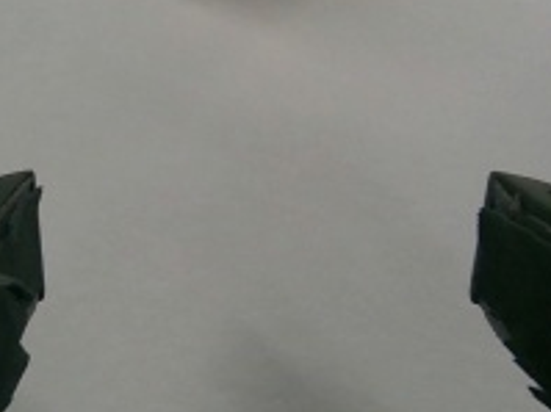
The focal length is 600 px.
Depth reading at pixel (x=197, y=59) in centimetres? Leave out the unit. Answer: 20.4
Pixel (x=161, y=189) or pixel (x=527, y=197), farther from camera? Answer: pixel (x=161, y=189)
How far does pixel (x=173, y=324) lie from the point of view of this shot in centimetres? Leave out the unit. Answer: 15.1
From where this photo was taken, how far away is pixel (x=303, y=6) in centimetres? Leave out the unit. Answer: 22.4
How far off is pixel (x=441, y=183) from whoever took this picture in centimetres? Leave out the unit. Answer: 18.3
